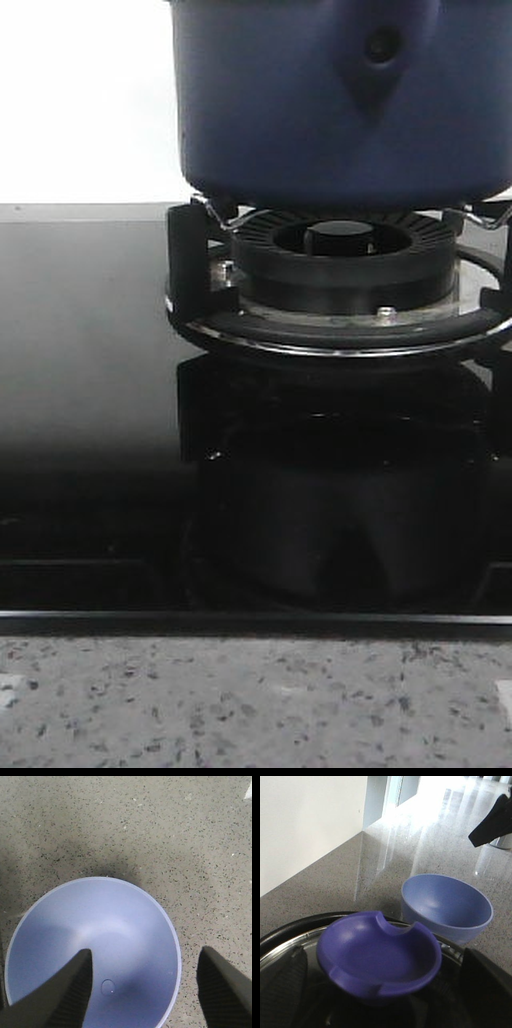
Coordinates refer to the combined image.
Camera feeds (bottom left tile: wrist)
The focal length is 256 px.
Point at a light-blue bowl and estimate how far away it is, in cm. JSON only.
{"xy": [84, 933], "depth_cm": 28.9}
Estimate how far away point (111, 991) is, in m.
0.28
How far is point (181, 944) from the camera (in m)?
0.29
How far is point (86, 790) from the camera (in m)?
0.35
